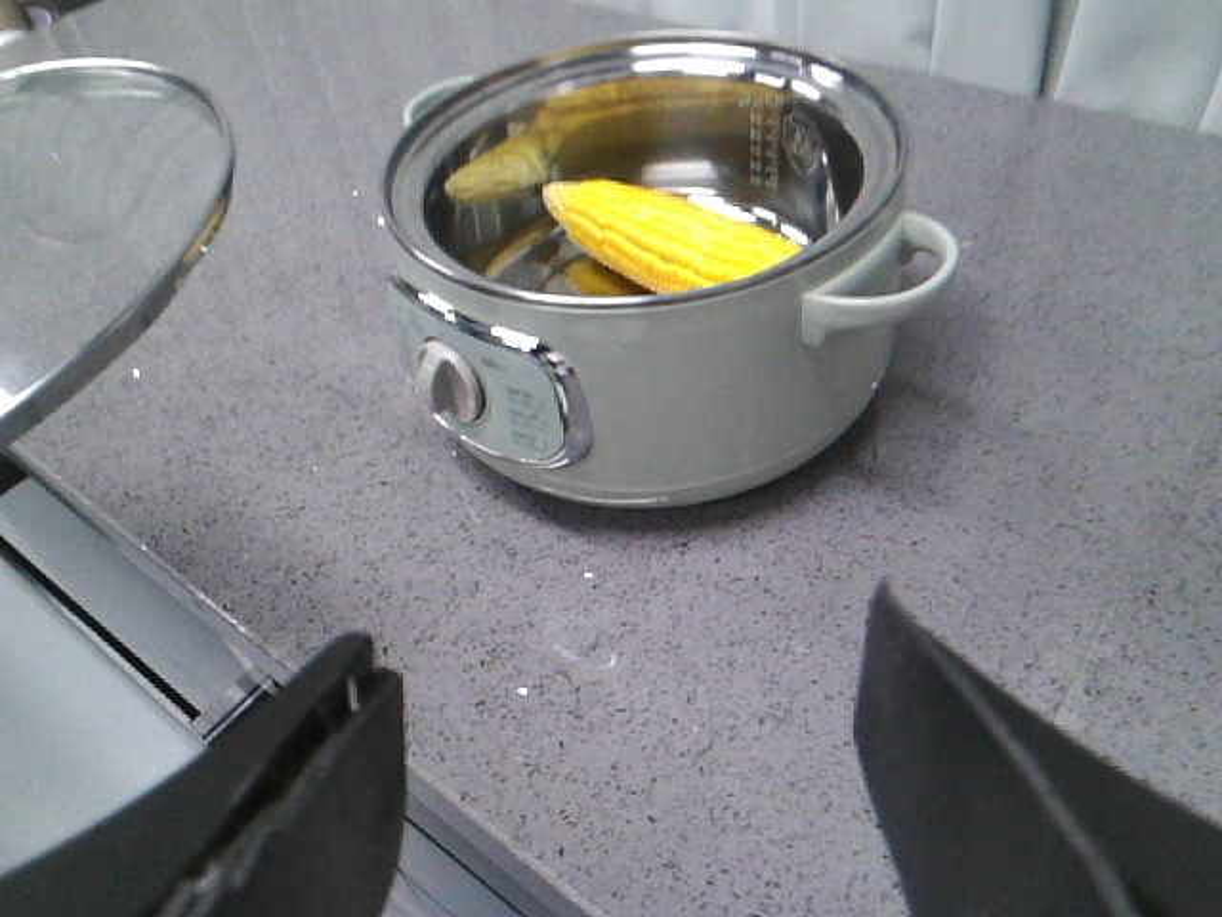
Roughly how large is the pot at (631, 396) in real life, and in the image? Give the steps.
Physical size ≈ 22.0 cm
Edge pixels: (403, 336), (904, 207)
Size in pixels = √((904 - 403)² + (336 - 207)²) = 517 px
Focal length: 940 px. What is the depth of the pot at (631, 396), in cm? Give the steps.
Distance from the camera = focal length × physical size / size in pixels = 940 × 22.0 / 517 = 40.0 cm
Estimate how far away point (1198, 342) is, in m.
0.498
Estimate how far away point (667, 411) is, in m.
0.382
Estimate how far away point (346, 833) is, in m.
0.097
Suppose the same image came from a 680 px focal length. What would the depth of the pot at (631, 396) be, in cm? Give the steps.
Distance from the camera = focal length × physical size / size in pixels = 680 × 22.0 / 517 = 28.9 cm
